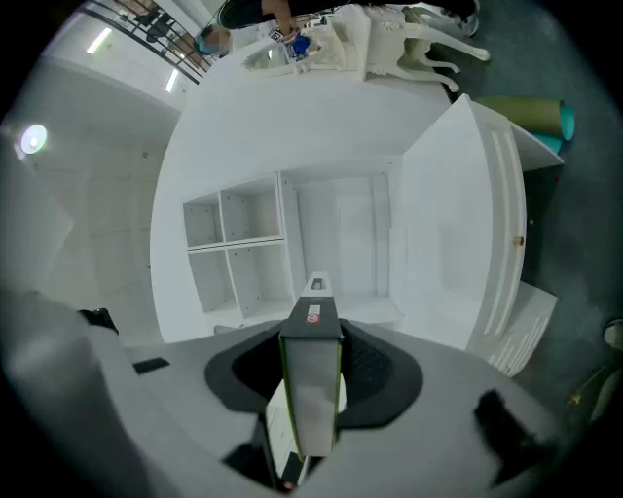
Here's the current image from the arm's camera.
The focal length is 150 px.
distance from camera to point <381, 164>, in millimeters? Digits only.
569
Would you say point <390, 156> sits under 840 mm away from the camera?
Yes.
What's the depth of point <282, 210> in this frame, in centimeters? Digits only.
59.8
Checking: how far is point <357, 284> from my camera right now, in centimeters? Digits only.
84.2
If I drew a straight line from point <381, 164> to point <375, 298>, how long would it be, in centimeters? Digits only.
69.9
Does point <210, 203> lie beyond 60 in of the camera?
No.
